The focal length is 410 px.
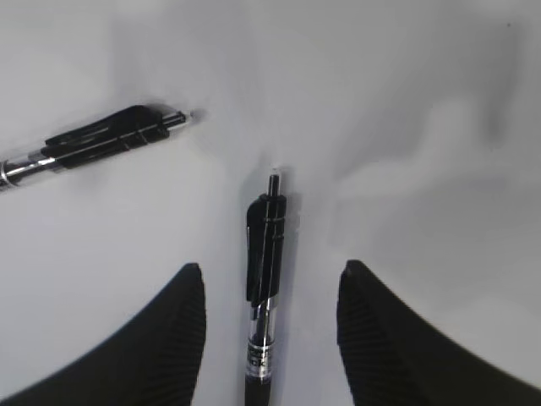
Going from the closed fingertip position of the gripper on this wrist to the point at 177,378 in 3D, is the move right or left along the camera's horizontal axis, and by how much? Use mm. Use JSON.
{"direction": "left", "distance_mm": 19}

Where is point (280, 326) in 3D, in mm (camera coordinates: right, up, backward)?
(4, -63, -187)

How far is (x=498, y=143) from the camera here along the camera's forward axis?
16.3 centimetres

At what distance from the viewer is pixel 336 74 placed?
0.16 m

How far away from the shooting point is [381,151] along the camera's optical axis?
0.545ft

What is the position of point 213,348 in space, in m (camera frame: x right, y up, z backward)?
(-0.027, -0.074, -0.191)

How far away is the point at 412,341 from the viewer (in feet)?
0.26

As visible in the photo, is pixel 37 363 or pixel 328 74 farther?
pixel 37 363

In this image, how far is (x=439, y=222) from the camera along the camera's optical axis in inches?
6.77

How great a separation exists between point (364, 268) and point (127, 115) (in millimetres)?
106

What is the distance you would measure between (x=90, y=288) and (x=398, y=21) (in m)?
0.17

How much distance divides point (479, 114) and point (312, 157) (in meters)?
0.07

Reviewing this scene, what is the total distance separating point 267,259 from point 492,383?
0.11 meters

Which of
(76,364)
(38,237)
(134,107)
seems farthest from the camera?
(38,237)

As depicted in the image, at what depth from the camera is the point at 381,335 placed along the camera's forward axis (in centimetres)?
8.1

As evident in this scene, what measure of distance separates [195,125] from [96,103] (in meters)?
0.04

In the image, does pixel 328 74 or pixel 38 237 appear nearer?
pixel 328 74

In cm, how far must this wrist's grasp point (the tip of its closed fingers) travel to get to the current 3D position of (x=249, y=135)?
6.6

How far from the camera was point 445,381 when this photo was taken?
65 mm

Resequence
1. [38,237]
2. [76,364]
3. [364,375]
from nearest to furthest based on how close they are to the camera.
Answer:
[76,364], [364,375], [38,237]

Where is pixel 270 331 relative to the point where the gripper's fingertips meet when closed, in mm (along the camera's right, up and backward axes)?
(1, -37, -58)

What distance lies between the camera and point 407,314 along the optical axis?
8.8cm

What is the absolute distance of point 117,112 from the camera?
0.16m

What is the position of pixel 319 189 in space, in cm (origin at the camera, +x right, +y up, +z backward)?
(2.0, -0.1, -17.1)

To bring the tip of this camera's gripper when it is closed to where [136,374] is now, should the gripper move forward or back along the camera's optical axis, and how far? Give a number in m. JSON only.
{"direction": "back", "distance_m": 0.054}

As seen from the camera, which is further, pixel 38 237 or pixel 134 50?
pixel 38 237

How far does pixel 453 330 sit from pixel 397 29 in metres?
0.13
